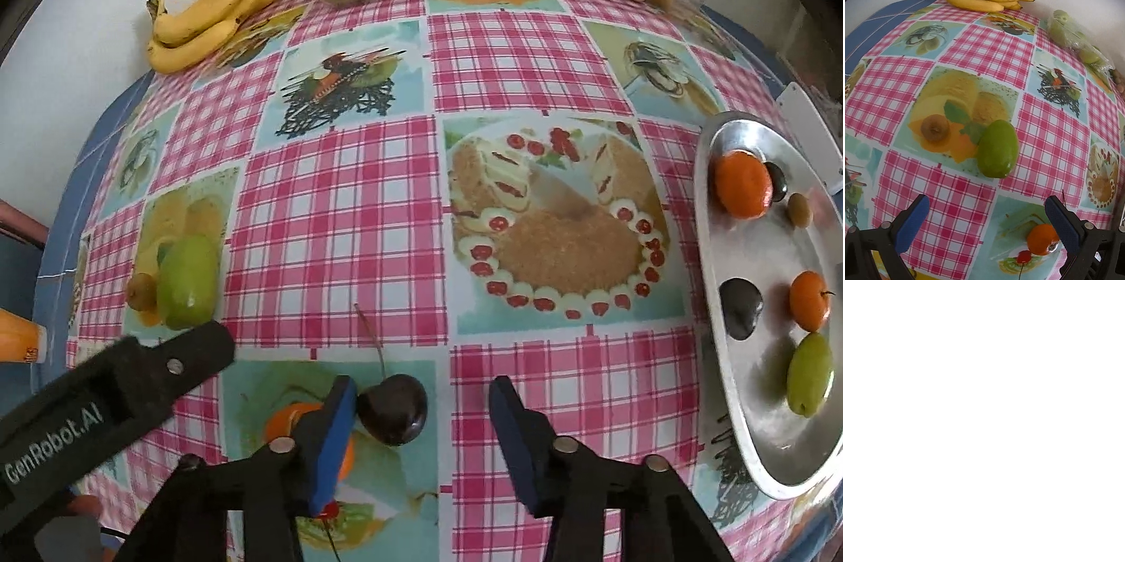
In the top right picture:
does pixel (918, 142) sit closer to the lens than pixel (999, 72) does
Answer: Yes.
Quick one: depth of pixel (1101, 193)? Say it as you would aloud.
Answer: Fifteen centimetres.
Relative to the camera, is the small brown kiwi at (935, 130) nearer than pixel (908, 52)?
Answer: Yes.
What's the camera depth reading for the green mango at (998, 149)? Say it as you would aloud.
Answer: Eleven centimetres.
